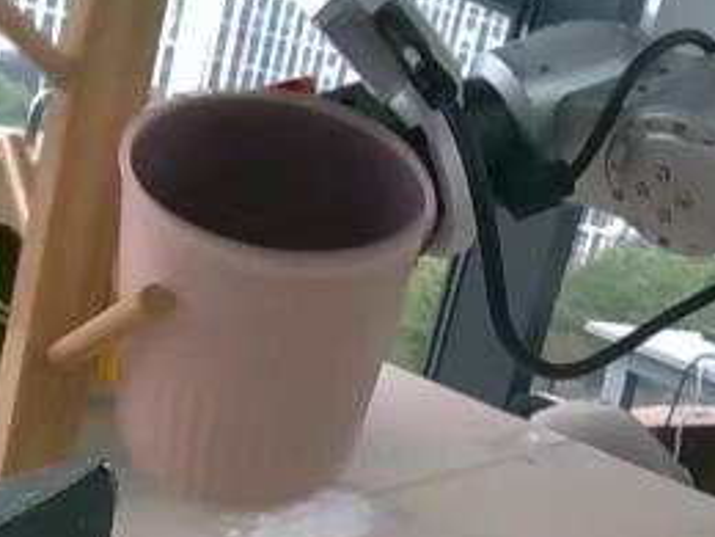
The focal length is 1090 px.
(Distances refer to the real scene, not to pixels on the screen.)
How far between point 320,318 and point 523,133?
0.152 meters

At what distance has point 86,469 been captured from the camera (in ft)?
0.315

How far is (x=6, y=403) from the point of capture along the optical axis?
276 millimetres

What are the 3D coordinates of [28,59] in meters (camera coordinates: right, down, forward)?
(-0.078, -0.049, 0.272)

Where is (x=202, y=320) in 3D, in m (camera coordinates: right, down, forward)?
(-0.038, 0.013, 0.272)

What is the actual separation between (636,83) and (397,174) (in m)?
0.135

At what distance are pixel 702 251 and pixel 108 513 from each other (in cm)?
32.9

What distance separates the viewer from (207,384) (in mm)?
282

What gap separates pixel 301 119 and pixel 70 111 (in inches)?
2.64

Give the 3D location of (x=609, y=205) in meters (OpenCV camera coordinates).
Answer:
(0.095, -0.023, 0.412)

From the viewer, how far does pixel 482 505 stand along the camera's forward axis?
24.61 inches

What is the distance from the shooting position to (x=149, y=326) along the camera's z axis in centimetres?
27.7

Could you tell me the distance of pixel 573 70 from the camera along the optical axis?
0.399 m

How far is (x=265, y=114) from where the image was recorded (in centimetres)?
31.0

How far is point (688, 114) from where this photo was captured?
0.375 m

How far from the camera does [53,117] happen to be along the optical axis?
27.1cm
